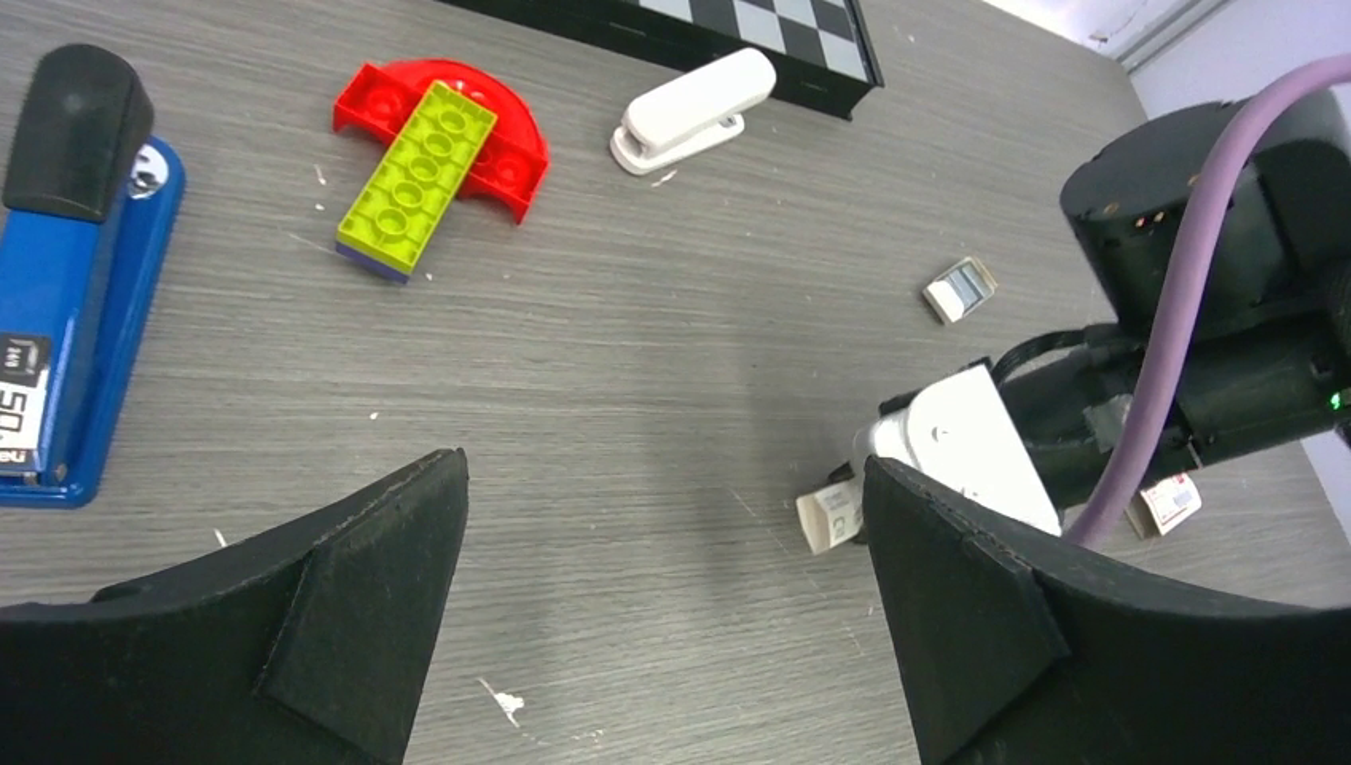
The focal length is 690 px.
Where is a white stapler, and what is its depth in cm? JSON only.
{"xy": [682, 118], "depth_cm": 37.7}
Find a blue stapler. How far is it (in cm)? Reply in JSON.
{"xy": [96, 174], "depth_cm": 21.9}
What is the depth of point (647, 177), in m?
0.401
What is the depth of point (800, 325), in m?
0.413
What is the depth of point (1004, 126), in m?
0.623
